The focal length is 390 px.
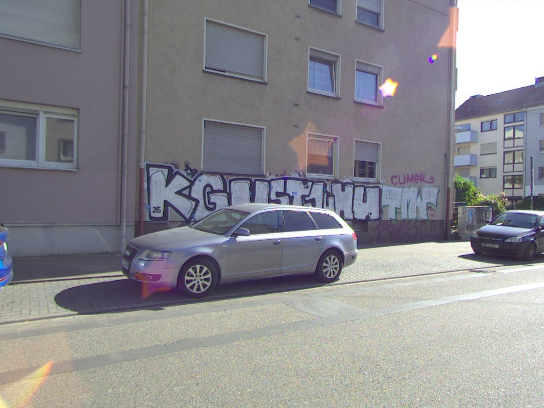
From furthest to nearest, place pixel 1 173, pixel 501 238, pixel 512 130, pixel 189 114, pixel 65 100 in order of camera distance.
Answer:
pixel 512 130, pixel 501 238, pixel 189 114, pixel 65 100, pixel 1 173

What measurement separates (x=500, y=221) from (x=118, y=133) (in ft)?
38.6

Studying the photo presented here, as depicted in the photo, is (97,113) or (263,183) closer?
(97,113)

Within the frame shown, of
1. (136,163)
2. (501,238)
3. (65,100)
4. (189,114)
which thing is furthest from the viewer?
(501,238)

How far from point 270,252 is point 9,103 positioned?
22.4 feet

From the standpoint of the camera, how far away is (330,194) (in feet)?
45.2

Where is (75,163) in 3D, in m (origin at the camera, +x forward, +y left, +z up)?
(9.25, 4.73, 0.93)

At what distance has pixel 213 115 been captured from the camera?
11.2 metres

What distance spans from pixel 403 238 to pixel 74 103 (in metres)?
12.3

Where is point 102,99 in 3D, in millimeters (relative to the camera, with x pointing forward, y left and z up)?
(9530, 4181, 2490)

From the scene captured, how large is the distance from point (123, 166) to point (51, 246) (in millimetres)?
2454

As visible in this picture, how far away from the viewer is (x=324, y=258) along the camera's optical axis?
26.1 ft

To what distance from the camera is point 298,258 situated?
765 cm

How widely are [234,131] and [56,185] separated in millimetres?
5056

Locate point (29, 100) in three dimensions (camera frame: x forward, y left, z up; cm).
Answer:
(882, 558, 229)

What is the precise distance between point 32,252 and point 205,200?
4469 mm

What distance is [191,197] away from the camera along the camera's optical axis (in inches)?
430

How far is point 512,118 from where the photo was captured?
153ft

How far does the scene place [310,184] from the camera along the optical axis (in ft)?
42.8

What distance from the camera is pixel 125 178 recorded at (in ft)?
32.4

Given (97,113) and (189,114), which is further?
(189,114)

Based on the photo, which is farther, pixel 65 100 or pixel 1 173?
pixel 65 100

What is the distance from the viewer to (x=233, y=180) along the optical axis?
11634mm
